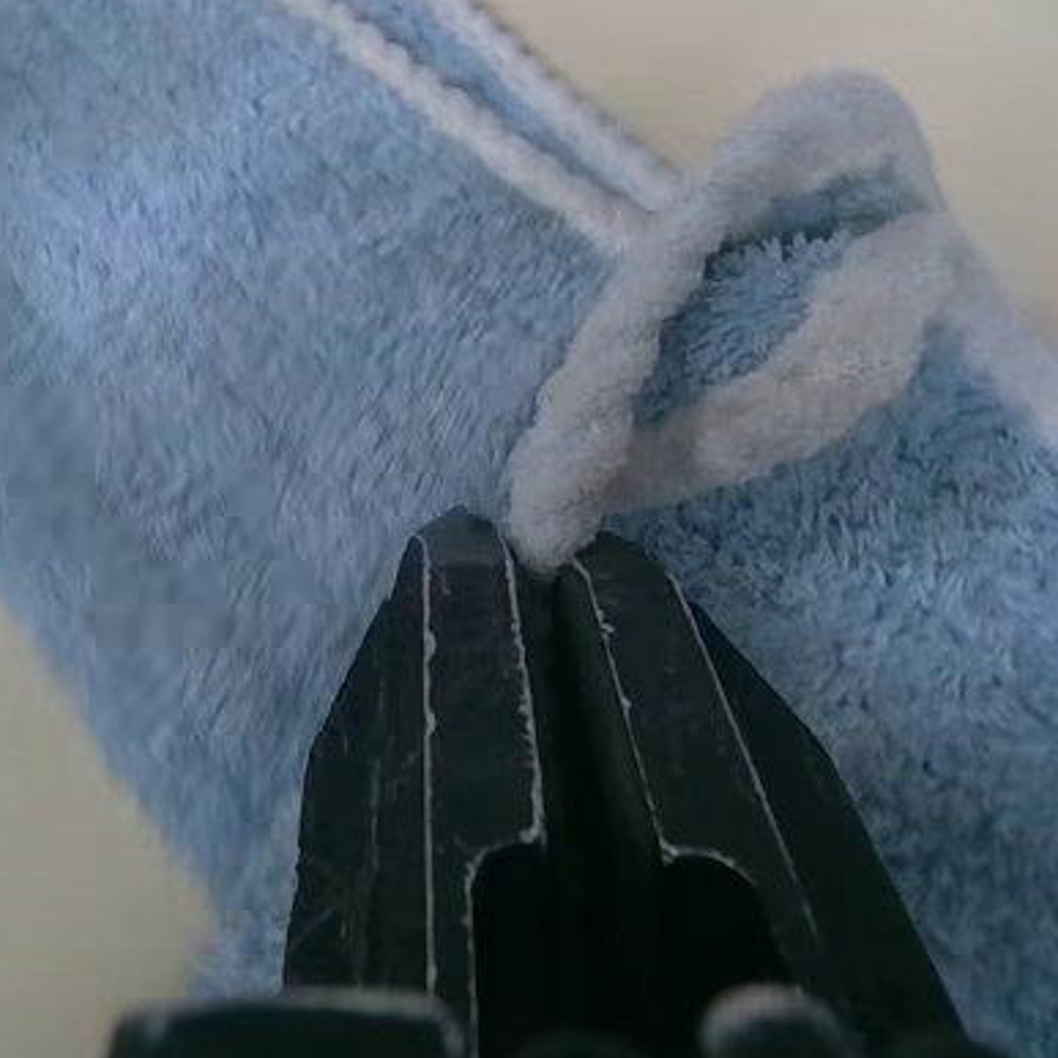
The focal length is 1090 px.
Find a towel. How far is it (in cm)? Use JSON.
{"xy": [231, 263], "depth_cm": 13.5}
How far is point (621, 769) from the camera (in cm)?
6.3
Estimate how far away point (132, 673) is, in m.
0.116
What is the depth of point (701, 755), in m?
0.064
